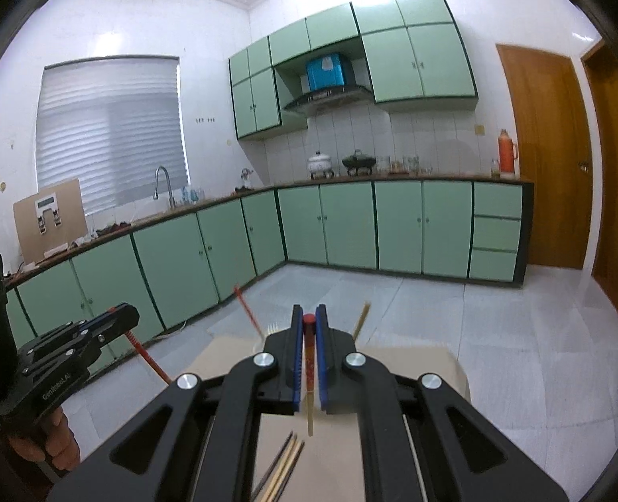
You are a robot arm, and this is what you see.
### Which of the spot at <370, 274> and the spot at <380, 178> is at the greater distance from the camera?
The spot at <370, 274>.

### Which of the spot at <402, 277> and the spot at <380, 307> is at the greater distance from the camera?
The spot at <402, 277>.

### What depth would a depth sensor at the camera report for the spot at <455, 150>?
1.70 m.

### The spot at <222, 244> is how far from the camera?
1.75 m.

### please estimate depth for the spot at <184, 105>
1.81 m.

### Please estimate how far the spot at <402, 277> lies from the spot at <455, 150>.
1.20 m.

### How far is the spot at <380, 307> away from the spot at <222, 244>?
1.21 m.

